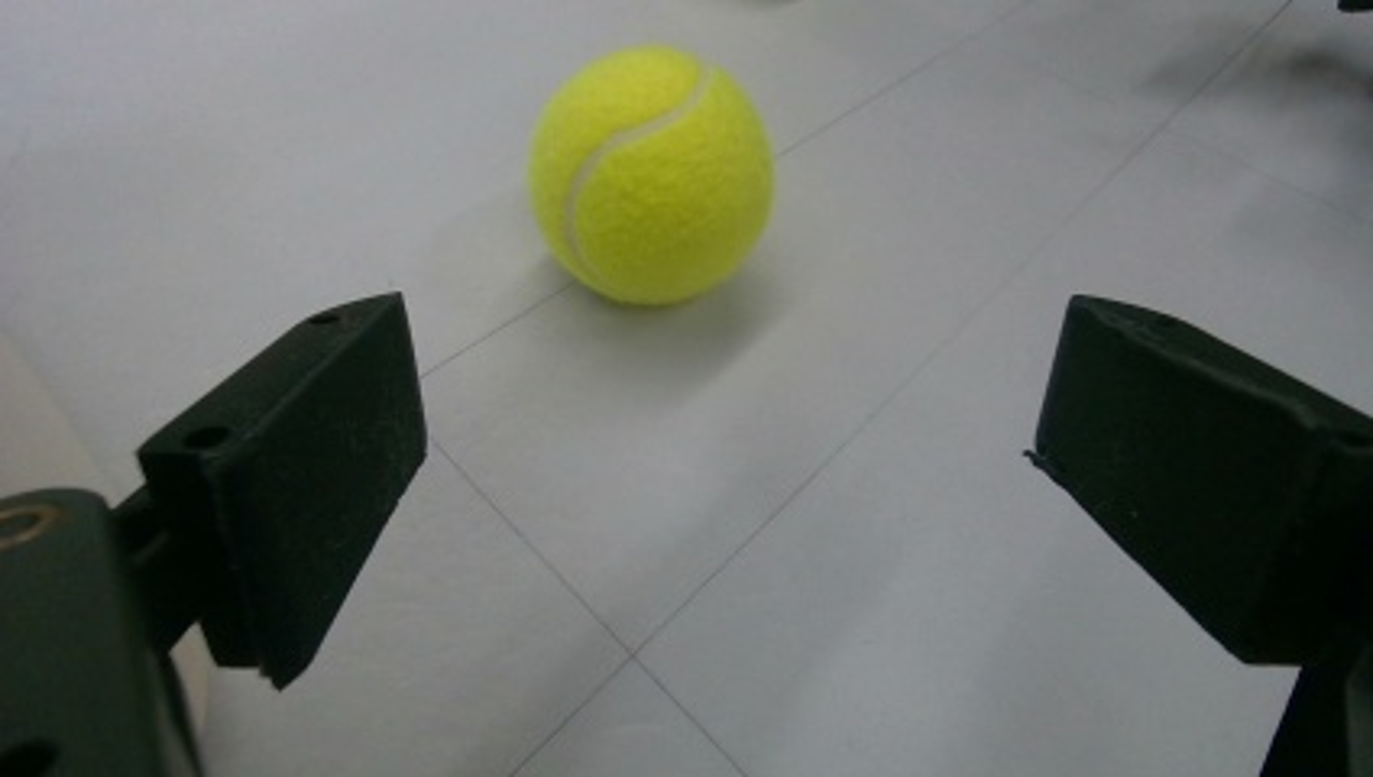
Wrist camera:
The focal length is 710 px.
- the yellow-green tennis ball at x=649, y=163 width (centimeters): 6.0
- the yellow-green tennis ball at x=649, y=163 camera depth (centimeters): 16.2
